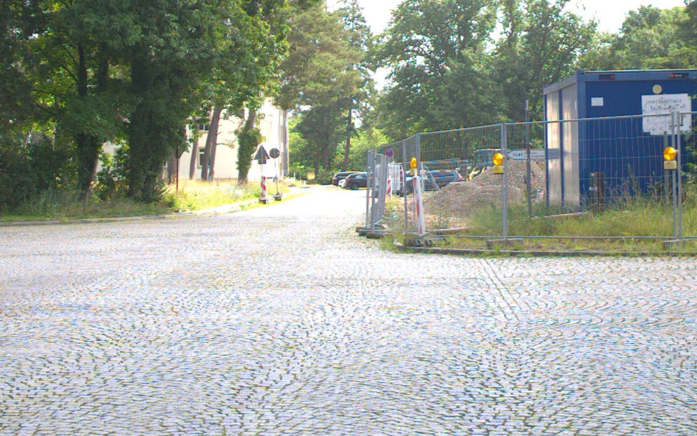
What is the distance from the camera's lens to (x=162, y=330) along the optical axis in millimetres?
15862

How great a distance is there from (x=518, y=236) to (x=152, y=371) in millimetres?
15998

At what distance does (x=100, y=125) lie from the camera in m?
62.6

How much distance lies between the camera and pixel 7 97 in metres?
62.0

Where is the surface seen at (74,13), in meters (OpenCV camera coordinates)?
(-10.48, -7.76, 66.97)

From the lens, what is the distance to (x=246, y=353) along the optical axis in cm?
1433

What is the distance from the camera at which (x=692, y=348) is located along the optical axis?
1480cm

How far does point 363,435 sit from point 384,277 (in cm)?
1335

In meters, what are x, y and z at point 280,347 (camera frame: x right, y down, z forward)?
(-0.57, 1.08, 14.81)

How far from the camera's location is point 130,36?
5967 centimetres

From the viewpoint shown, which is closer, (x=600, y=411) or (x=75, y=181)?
(x=600, y=411)

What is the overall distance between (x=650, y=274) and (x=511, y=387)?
10803mm

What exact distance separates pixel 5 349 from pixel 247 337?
2.09 m

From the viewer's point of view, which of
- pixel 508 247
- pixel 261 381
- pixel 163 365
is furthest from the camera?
pixel 508 247

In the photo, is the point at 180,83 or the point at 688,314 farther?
the point at 180,83

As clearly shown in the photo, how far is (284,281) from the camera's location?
22682 millimetres

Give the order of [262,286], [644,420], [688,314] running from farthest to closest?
[262,286] > [688,314] > [644,420]

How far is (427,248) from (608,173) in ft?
11.5

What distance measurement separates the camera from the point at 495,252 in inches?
1105

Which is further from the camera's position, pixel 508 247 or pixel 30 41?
pixel 30 41

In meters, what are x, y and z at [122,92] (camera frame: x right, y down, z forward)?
(-8.27, -4.54, 64.09)

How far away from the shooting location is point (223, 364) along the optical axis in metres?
13.4

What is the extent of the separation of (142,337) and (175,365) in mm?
2140
